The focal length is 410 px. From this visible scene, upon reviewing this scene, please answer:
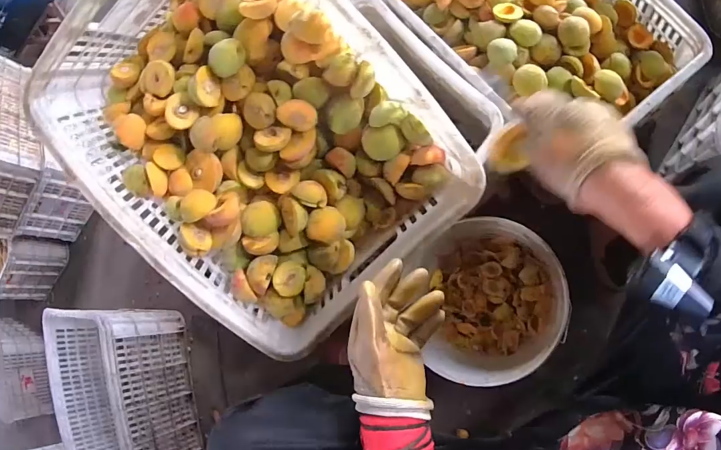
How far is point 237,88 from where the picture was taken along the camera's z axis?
0.484 metres

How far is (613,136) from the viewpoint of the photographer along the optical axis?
27.0 centimetres

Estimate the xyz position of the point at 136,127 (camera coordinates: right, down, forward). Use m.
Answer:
(-0.316, -0.130, 0.496)

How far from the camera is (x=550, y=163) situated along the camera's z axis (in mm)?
309

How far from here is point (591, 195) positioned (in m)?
0.280

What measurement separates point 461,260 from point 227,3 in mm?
573

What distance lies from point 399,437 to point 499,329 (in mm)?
395

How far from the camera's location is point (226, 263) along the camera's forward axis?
539 millimetres

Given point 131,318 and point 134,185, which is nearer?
point 134,185

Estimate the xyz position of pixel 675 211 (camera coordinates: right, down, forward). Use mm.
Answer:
(237, -10, 246)

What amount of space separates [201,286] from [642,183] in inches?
19.08

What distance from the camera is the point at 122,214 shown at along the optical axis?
0.445m

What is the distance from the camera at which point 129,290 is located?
44.24 inches

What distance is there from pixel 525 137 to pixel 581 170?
7.0 centimetres

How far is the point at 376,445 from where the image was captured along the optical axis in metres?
0.348

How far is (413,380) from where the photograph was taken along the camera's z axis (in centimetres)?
37.4

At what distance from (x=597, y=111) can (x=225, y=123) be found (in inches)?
16.89

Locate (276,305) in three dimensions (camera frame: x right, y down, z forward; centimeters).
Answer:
(-11.7, 10.8, 54.6)

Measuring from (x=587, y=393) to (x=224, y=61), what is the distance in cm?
57.4

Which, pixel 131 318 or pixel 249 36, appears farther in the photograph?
pixel 131 318
